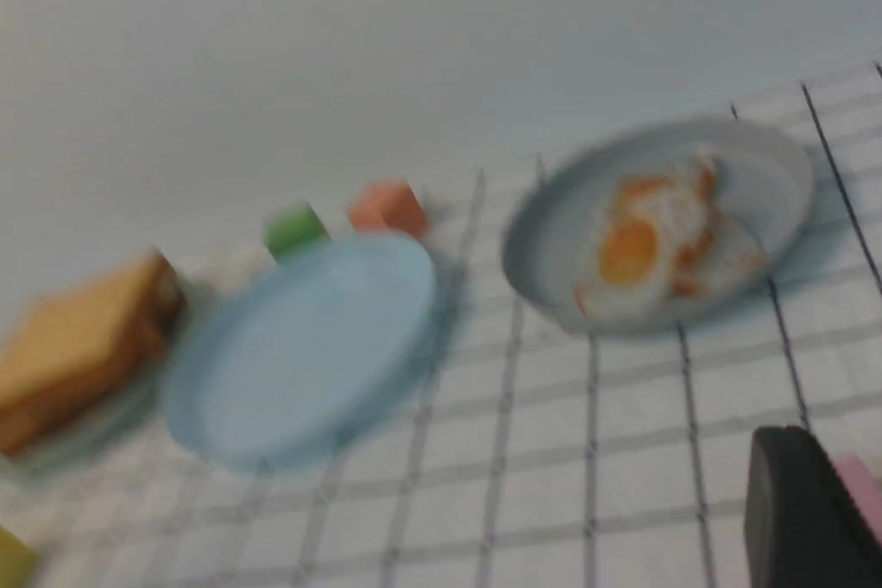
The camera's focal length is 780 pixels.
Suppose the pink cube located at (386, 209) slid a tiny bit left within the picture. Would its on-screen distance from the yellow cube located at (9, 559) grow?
no
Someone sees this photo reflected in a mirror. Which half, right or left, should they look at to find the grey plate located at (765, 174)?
left
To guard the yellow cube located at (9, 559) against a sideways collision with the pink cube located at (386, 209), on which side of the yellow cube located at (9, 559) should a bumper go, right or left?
right
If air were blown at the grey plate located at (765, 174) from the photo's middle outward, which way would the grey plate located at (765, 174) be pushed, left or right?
right
